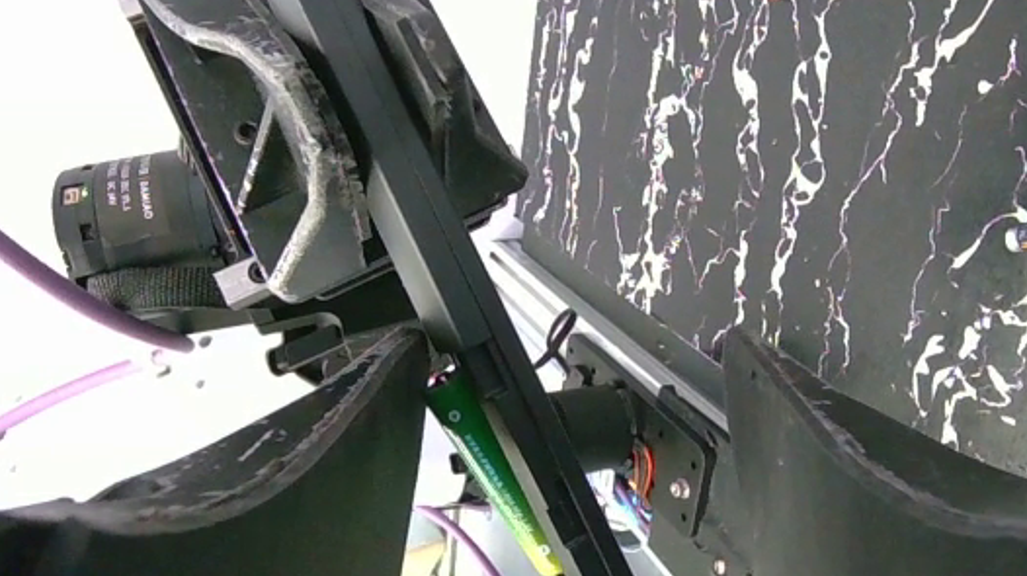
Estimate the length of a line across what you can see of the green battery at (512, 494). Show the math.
Real size: about 4.1 cm
Edges: (440, 383), (561, 570)
Size in the image = sqrt((561 - 440)^2 + (570 - 383)^2) = 223 px
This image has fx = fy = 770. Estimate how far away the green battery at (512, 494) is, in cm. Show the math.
Depth = focal length * real size / size in the image = 770 * 4.1 / 223 = 14.2 cm
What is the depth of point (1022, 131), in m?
0.312
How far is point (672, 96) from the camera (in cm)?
52.9
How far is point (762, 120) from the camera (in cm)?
45.0
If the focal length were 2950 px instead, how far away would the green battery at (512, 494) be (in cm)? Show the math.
Depth = focal length * real size / size in the image = 2950 * 4.1 / 223 = 54.2 cm
